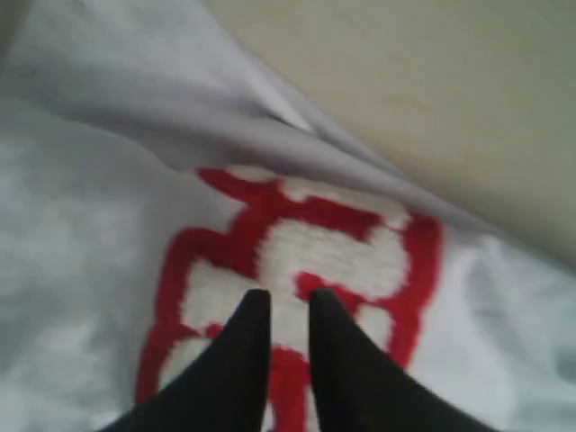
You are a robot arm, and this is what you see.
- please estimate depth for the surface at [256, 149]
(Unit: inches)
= 7.1
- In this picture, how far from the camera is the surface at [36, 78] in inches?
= 7.2
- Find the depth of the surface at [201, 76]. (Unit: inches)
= 7.1
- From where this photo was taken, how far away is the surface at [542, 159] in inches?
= 6.8
